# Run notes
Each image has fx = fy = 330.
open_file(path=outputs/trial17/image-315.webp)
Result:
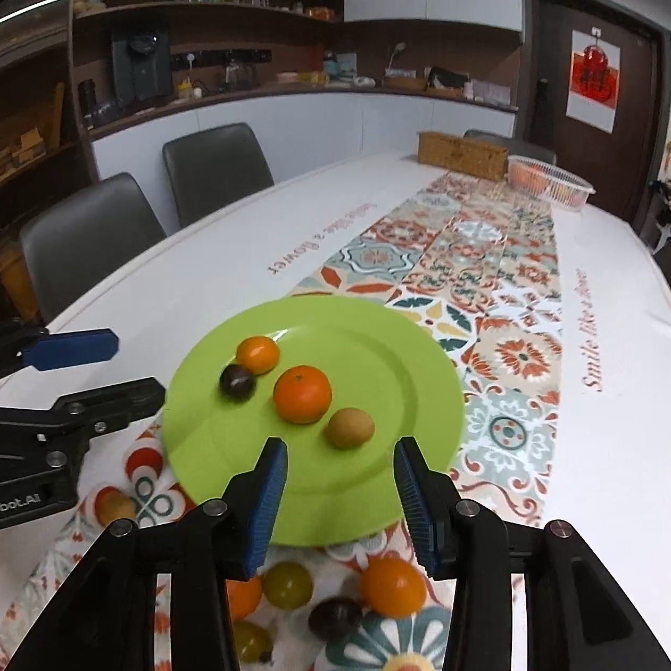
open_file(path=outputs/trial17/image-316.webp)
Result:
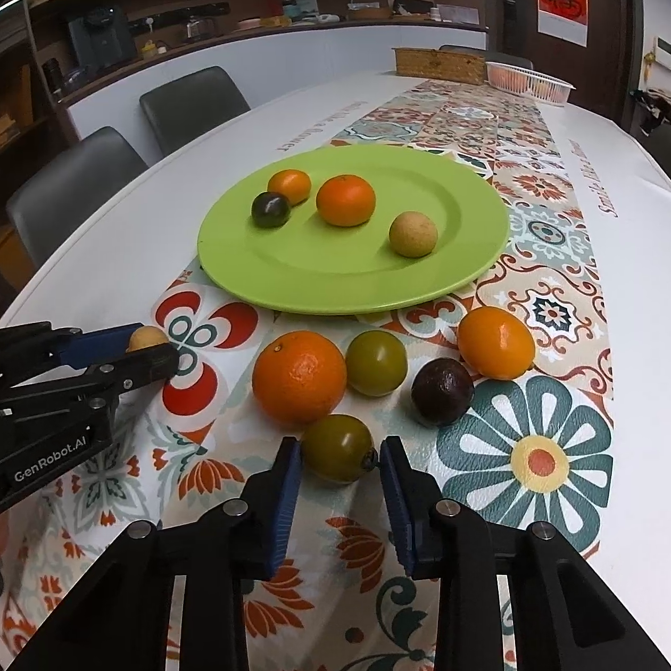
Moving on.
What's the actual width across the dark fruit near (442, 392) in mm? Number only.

27

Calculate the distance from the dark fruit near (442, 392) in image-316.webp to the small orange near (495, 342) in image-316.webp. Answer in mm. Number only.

33

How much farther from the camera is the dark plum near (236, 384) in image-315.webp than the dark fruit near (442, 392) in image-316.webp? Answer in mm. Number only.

105

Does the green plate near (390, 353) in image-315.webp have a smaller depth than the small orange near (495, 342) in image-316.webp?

no

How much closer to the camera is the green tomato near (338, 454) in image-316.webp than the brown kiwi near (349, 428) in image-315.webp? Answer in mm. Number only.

90

